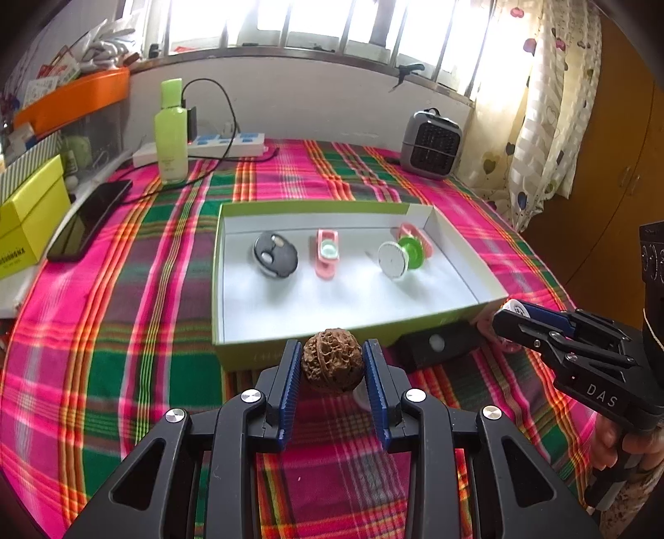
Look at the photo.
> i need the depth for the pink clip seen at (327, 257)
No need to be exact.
20 cm
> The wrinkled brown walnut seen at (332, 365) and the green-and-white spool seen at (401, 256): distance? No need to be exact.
14 cm
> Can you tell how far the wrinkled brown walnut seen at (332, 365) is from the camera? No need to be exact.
10 cm
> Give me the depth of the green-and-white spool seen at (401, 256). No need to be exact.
21 cm
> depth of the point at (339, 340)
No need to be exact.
11 cm
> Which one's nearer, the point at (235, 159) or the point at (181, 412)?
The point at (181, 412)
